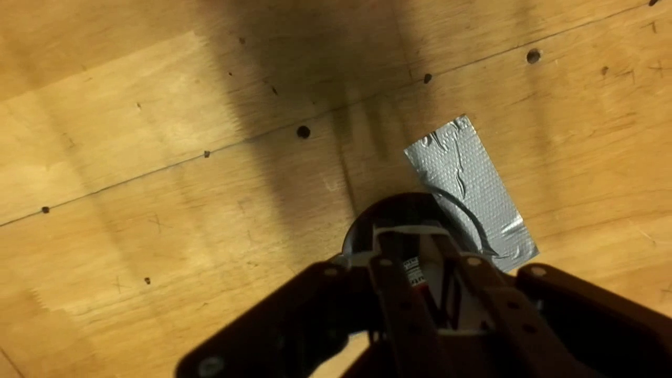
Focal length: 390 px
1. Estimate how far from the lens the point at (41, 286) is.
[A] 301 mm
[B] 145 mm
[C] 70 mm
[A] 301 mm
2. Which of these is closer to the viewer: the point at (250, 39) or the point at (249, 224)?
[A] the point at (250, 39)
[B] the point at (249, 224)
[A] the point at (250, 39)
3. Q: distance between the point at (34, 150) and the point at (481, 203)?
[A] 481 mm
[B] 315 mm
[B] 315 mm
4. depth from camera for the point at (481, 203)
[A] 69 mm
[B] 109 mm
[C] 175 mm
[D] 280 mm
[D] 280 mm
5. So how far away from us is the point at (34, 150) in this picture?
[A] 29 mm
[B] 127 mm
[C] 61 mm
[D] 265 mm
[D] 265 mm
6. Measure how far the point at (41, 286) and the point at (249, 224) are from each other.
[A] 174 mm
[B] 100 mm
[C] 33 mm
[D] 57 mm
[A] 174 mm
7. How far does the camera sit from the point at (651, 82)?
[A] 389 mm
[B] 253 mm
[B] 253 mm
